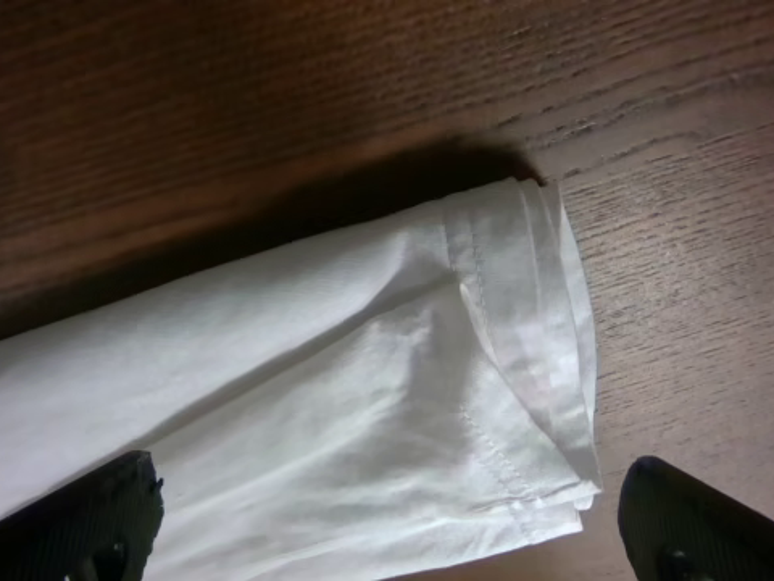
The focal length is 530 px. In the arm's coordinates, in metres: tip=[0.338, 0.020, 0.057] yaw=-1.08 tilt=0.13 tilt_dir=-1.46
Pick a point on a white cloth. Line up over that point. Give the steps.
White cloth: pixel (347, 380)
Going straight down, the gripper lands at: (368, 341)
Error right in the image ≈ -0.006 m
Error up in the image ≈ -0.011 m
Image right, in the arm's axes = (cos(yaw), sin(yaw)) = (cos(-1.08), sin(-1.08)) = (0.471, -0.882)
Image up, in the arm's axes = (-sin(yaw), cos(yaw)) = (0.882, 0.471)
Move = error right × image right + error up × image up = -0.006 × (0.471, -0.882) + (-0.011) × (0.882, 0.471) = (-0.013, 0.000) m
Target = tip + move = (0.338, 0.020) + (-0.013, 0.000) = (0.325, 0.020) m
Length of the move = √((-0.013)² + 0.000²) = 0.013 m
Already lined up (within 0.02 m)? 0.013 < 0.02, so yes
